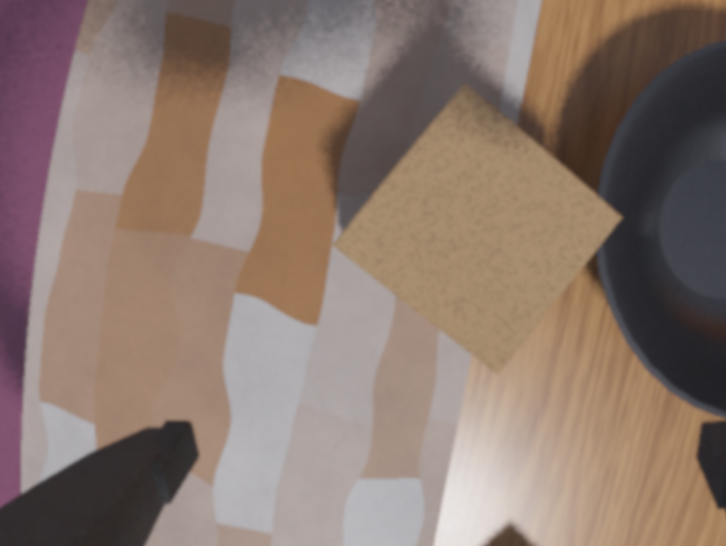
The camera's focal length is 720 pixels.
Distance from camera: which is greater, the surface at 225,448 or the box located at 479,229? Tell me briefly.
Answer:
The surface at 225,448 is farther.
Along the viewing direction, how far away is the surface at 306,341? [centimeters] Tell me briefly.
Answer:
Depth: 34.2 cm.
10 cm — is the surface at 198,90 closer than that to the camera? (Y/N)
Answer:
N
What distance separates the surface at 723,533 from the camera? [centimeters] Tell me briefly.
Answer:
Roughly 34.7 cm.
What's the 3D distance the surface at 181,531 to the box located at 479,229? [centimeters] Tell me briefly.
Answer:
Around 22.6 cm, point to point.
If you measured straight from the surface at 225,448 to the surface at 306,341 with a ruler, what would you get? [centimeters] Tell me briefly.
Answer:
Close to 6.8 cm.
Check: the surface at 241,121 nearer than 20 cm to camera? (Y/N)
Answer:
N
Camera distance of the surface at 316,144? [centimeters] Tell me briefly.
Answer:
It's roughly 33.7 cm from the lens.
